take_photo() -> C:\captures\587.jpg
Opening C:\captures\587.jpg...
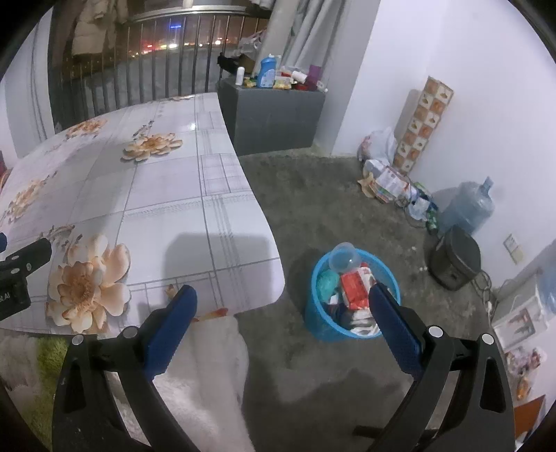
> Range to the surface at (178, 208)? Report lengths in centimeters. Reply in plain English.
I'd say 20.6 cm.
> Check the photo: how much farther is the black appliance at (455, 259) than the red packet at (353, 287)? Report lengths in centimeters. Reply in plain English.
About 17.8 cm.
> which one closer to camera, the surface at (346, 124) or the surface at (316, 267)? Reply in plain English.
The surface at (316, 267), it seems.
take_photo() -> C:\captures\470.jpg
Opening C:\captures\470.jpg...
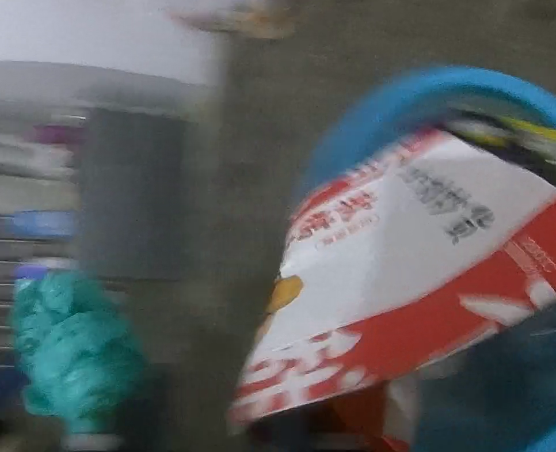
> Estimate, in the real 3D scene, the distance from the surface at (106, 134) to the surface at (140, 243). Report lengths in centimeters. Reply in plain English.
Estimated: 36.6 cm.
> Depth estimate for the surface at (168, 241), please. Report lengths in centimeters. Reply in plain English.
About 104.6 cm.
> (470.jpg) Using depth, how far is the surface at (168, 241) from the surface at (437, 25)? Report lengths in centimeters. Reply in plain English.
I get 91.6 cm.
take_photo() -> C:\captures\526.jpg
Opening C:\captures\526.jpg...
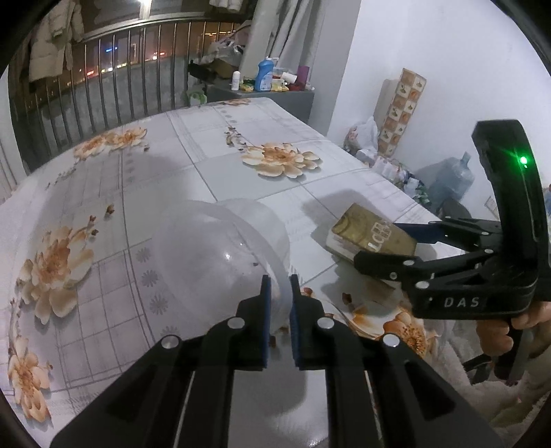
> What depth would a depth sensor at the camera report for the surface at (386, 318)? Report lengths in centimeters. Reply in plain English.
13.3 cm.
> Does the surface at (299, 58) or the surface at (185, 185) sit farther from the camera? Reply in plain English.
Looks like the surface at (299, 58).
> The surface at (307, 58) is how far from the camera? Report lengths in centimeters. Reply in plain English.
Depth: 106.6 cm.
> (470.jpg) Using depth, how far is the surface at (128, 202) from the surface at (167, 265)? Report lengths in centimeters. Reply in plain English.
Estimated: 22.6 cm.
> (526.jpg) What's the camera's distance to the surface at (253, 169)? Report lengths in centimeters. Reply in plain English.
Estimated at 24.5 cm.
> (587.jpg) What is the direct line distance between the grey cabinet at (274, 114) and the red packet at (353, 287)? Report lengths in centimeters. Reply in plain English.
Roughly 94.3 cm in a straight line.
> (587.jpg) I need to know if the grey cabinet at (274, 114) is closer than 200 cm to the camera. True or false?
True
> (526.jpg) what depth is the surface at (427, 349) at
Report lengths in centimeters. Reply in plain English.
Roughly 11.8 cm.
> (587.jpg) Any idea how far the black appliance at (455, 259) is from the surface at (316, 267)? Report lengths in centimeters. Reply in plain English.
Approximately 66.6 cm.
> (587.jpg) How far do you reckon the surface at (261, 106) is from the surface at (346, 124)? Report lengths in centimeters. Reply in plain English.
Straight line: 55.3 cm.
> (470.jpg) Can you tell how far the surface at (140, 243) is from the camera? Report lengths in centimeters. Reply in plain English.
99.6 cm from the camera.
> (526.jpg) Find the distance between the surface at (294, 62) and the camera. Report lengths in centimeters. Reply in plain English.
Roughly 112.5 cm from the viewpoint.
